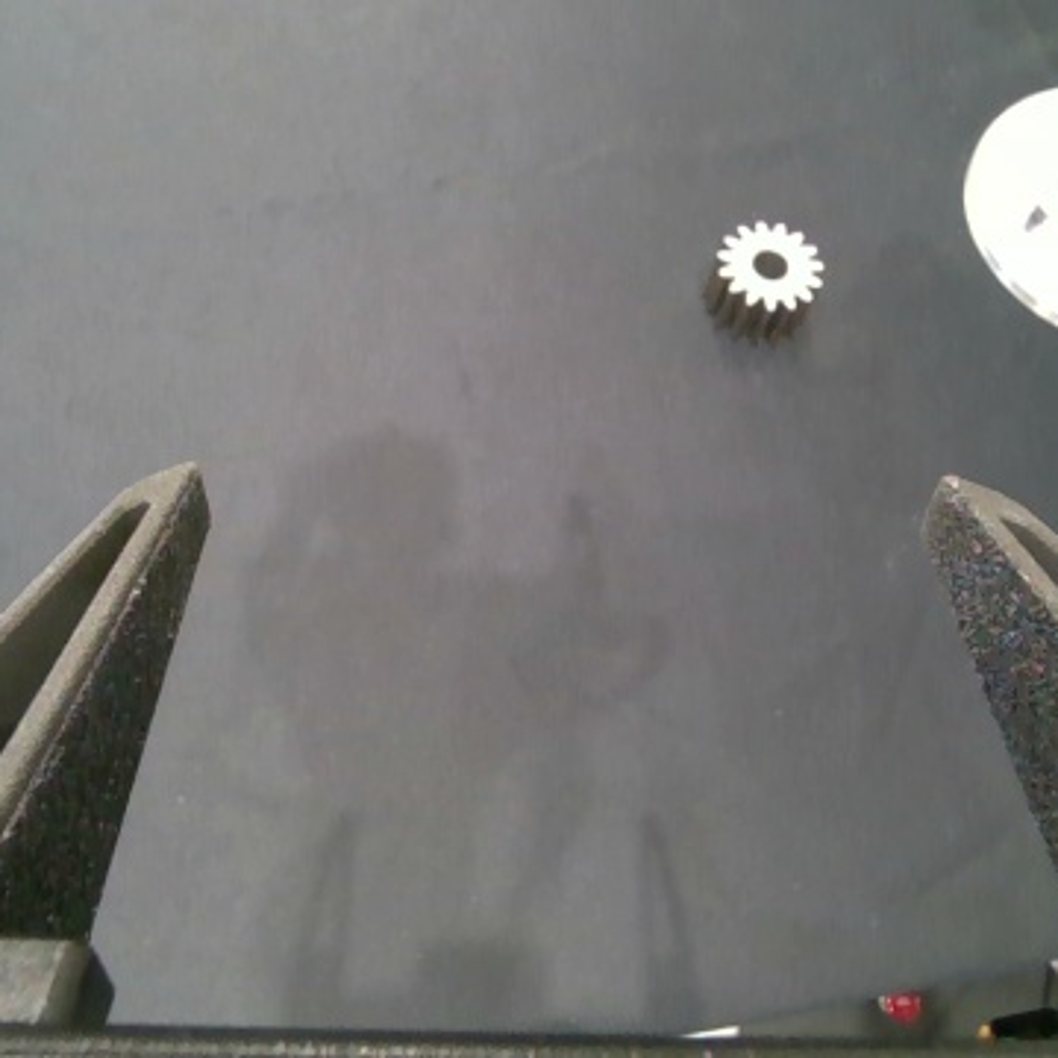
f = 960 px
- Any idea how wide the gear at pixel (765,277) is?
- 0.040 m
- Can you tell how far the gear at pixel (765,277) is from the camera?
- 0.397 m
